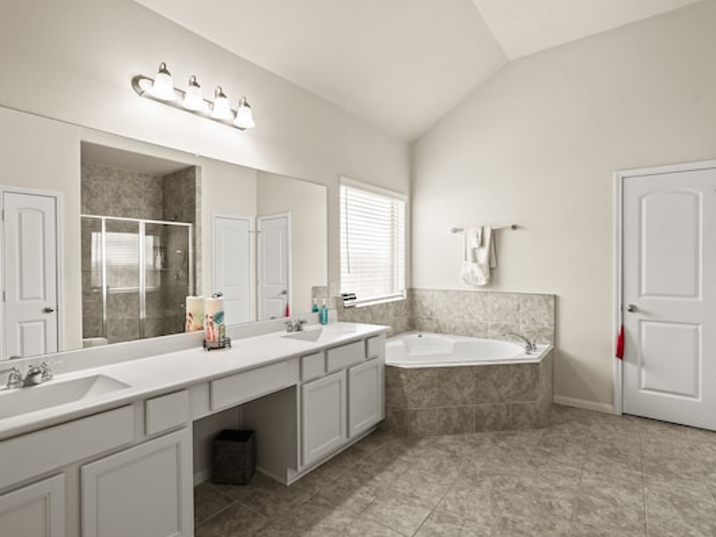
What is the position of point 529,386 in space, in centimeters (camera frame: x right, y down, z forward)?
(129, 89, 326)

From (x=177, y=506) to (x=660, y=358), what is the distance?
11.6 feet

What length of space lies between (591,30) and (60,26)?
377 centimetres

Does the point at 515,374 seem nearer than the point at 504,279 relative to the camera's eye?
Yes

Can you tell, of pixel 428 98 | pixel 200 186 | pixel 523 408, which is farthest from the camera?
pixel 428 98

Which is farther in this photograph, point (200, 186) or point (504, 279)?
point (504, 279)

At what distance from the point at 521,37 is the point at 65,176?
3603 mm

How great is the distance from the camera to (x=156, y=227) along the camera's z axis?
217 cm

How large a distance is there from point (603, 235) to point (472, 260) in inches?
43.1

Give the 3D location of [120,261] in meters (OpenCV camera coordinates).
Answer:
(-1.16, -0.03, 2.03)

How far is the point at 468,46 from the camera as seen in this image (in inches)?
140

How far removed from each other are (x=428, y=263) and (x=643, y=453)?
7.69ft

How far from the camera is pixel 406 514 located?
2.15m

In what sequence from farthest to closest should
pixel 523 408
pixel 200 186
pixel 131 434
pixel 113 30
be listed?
1. pixel 523 408
2. pixel 200 186
3. pixel 113 30
4. pixel 131 434

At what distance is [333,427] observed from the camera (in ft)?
8.61

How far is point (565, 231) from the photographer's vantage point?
147 inches

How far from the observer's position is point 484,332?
411cm

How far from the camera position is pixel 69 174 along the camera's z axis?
1822 mm

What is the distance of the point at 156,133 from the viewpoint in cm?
218

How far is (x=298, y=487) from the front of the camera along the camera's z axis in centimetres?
237

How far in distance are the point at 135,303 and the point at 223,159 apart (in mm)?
983

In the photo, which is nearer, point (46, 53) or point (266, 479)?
point (46, 53)

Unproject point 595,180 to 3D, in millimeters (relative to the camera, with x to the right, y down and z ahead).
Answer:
(1979, -739, 3603)
